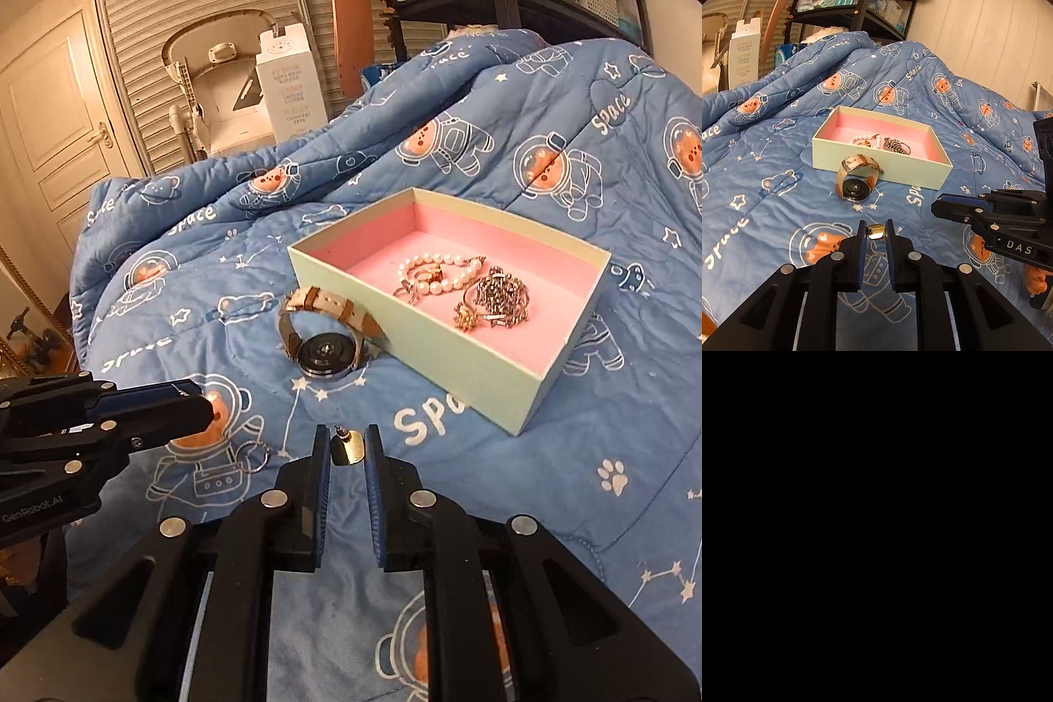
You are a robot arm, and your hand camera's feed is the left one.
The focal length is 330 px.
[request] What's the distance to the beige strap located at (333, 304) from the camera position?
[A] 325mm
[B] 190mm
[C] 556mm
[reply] B
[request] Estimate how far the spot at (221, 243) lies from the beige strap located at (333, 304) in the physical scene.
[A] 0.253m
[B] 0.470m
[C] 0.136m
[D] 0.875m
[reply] A
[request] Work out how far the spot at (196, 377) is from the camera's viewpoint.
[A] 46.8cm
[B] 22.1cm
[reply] B
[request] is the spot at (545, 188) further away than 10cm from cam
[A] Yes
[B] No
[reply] A
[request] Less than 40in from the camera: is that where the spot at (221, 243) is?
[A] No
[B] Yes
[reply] B
